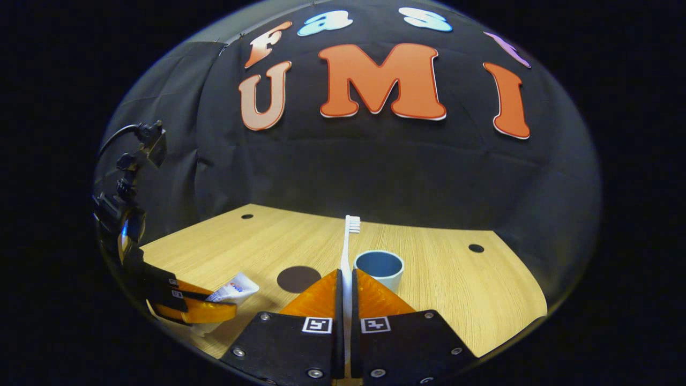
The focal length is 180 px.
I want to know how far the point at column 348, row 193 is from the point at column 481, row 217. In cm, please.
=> I get 44.9 cm.
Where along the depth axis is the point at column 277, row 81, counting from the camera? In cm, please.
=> I'd say 42.3 cm.
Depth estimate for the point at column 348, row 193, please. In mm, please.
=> Looks like 538 mm.
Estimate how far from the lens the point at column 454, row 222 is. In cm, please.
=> I'd estimate 45.6 cm.
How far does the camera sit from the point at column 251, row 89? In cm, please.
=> That's 46.5 cm.
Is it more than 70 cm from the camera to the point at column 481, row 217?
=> no
